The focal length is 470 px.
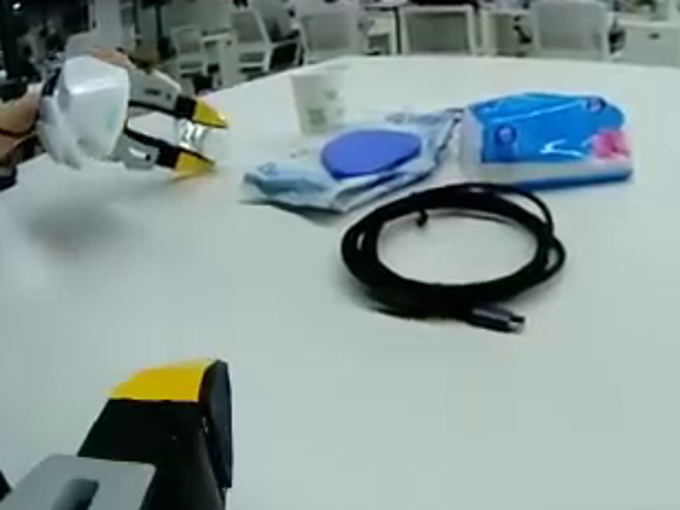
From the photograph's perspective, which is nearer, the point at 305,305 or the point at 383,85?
the point at 305,305

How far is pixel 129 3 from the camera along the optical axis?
15.989 ft

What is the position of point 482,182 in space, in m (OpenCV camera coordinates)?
(0.111, -0.056, 0.350)

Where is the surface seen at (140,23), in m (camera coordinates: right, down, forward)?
(-2.603, -2.605, 4.840)

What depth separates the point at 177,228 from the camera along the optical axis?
0.370 m

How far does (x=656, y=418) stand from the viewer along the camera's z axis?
0.147 m

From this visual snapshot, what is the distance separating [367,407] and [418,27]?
286.3 centimetres

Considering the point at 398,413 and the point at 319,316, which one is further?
the point at 319,316

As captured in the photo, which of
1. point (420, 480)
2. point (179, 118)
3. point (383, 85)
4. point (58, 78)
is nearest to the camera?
point (420, 480)

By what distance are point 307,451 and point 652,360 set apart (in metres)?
0.152

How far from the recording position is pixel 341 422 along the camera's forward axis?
0.608ft

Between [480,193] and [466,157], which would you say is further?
[466,157]

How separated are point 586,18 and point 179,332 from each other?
2.785 meters

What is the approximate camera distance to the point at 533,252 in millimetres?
269

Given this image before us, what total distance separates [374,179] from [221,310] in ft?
0.581

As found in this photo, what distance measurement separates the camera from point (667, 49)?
2.294 meters

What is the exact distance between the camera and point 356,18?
3236 millimetres

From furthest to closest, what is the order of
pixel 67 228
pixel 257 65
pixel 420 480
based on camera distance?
pixel 257 65
pixel 67 228
pixel 420 480

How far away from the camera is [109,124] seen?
33.9 centimetres

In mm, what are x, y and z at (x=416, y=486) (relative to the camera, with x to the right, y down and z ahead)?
(22, 85, 153)

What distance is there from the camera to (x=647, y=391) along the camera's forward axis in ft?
0.522

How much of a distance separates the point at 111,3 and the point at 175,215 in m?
5.987

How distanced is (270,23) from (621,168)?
12.748 ft
